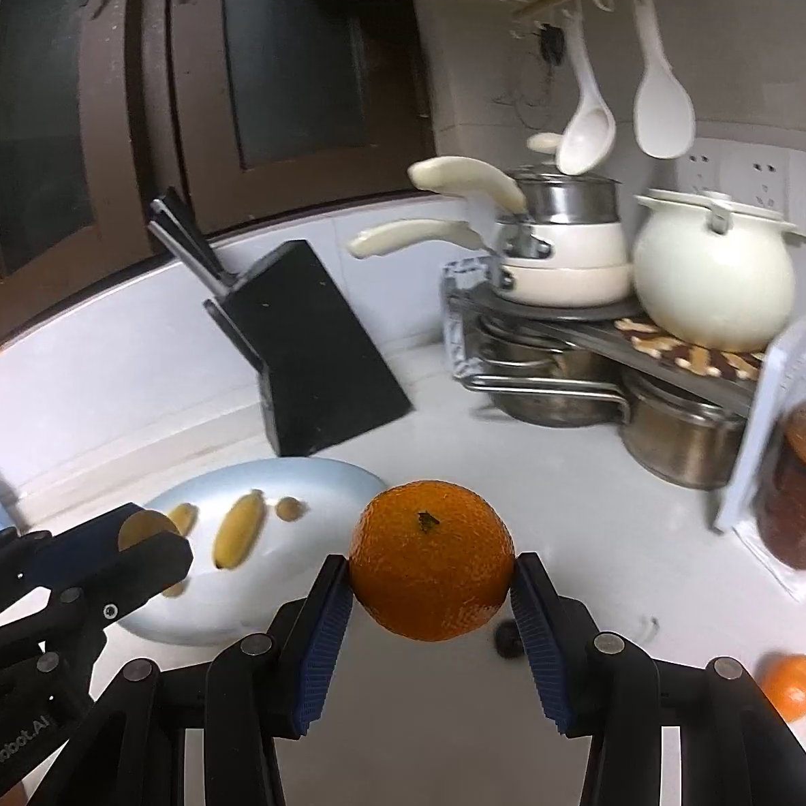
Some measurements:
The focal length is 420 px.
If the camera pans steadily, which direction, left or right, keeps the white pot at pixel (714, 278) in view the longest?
right
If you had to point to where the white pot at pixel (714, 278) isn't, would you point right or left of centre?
left
